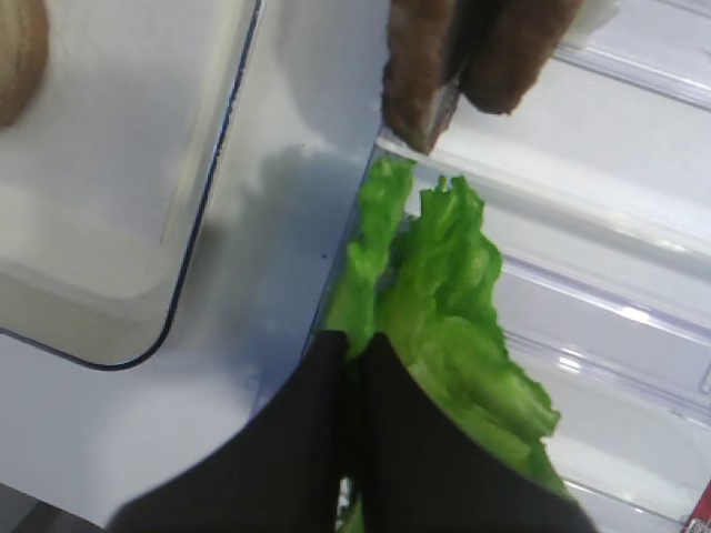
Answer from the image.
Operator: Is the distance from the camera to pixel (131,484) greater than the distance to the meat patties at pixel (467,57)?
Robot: yes
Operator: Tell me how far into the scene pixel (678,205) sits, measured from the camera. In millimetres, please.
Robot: about 195 millimetres
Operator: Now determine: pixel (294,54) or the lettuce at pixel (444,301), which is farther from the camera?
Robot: pixel (294,54)
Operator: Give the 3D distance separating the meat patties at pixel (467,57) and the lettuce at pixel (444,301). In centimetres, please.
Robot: about 5.9 centimetres
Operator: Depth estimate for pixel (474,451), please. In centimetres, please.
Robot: about 7.3 centimetres
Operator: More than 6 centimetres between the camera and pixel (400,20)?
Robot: yes
